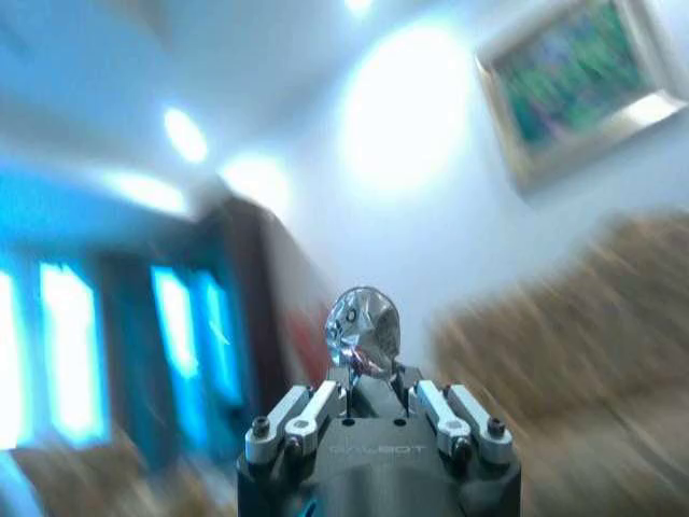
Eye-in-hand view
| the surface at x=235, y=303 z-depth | 2.3 m |
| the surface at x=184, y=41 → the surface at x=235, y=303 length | 1.2 m |
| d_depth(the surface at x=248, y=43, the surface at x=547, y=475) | 1.1 m |
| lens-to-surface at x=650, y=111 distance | 1.6 m |
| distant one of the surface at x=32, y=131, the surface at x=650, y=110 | The surface at x=32, y=131 |
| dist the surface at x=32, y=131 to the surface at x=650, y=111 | 3.3 m |
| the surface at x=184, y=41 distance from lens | 1.9 m |
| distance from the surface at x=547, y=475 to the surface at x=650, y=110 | 1.4 m |
